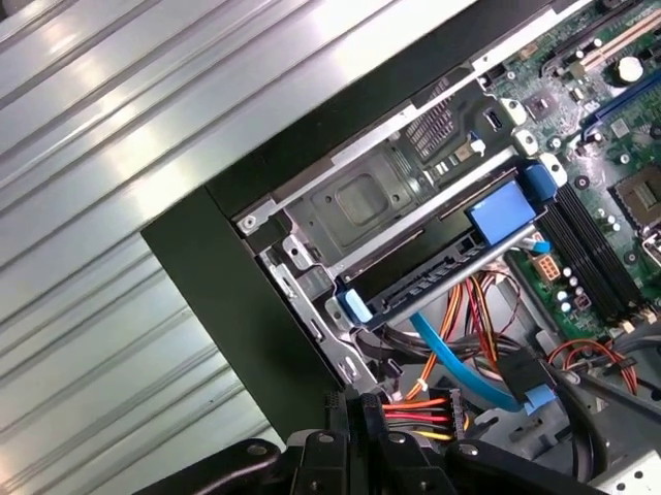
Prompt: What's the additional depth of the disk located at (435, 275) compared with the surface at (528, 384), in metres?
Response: 0.062

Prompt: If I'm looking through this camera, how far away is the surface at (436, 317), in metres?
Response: 0.337

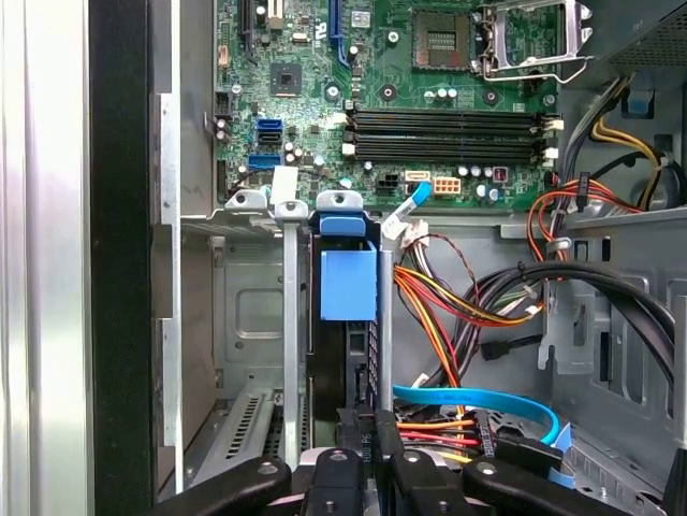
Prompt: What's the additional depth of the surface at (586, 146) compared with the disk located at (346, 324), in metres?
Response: 0.157

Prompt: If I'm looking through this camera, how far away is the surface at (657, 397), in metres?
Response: 0.218

